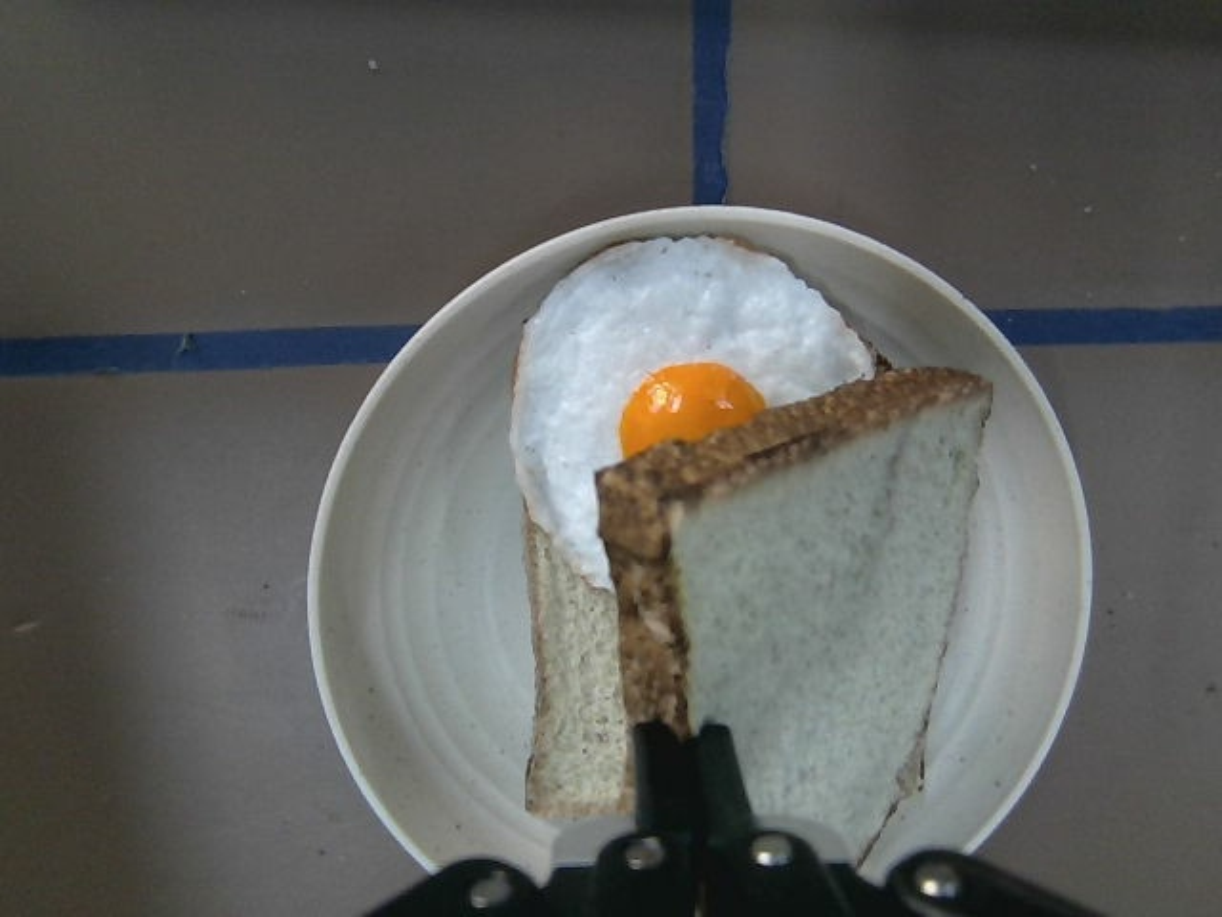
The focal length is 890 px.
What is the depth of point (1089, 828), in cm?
26.9
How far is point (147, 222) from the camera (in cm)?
22.8
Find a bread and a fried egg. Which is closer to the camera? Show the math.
Bread: at (823, 574), depth ≈ 15.2 cm
Fried egg: at (669, 375), depth ≈ 21.0 cm
Comparison: 15.2 < 21.0
Answer: bread
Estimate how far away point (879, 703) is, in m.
0.173
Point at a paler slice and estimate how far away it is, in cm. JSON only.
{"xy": [573, 728], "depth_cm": 23.5}
